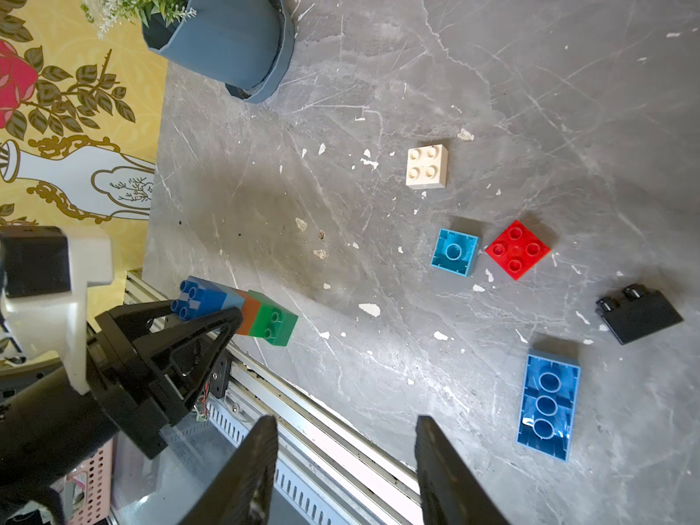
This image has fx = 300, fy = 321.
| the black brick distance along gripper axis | 87 mm. |
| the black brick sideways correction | 180 mm to the right. |
